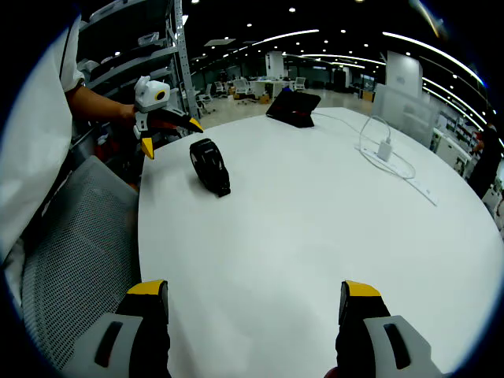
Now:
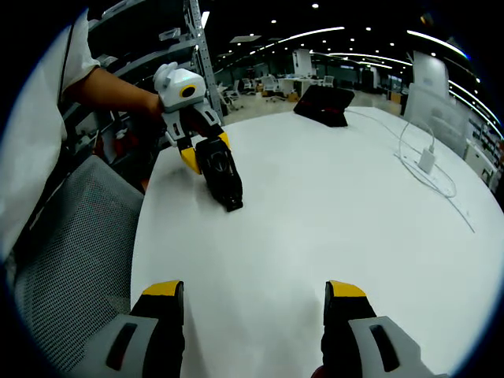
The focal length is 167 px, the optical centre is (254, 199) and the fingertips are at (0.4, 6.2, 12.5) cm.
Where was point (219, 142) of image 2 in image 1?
[210, 142]
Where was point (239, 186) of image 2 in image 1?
[227, 177]
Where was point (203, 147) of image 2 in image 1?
[196, 146]
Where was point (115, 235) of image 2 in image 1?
[116, 228]
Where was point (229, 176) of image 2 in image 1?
[218, 169]
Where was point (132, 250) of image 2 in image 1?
[134, 241]
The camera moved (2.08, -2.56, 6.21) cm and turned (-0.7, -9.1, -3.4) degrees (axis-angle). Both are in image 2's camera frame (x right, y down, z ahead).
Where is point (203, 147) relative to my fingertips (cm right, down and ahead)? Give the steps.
In image 1: (196, 146)
Lens distortion: small
Without the rotation = (196, 146) rotated by (0.7, 9.1, 3.4) degrees = (227, 143)
Shift in x = 227 − 203 = 24 px
Pixels from centre = 227 − 254 = -27 px
Depth = (focal length × move right − pixels from centre × move ahead) / shift = (167 × 2.08 − (-27) × 6.21) / 24 = (347.36 − (-167.67)) / 24 = 515.03 / 24 = 21.5 cm
Right of the camera ≈ -7.0 cm
Down from the camera ≈ -7.2 cm
From the fingertips = (right, down, depth) − fingertips = (-7.0, -7.2, 21.5) − (0.4, 6.2, 12.5) = (-7.4, -13.4, 9.0) cm
Between the fingers? no
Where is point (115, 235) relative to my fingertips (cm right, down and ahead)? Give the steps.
In image 1: (116, 228)
Lens distortion: too large to triangulate
Depth ≈ 20.4 cm
Right of the camera ≈ -23.5 cm
Down from the camera ≈ 6.1 cm
From the fingertips = (right, down, depth) − fingertips = (-23.5, 6.1, 20.4) − (0.4, 6.2, 12.5) = (-23.9, -0.1, 7.9) cm
Between the fingers? no
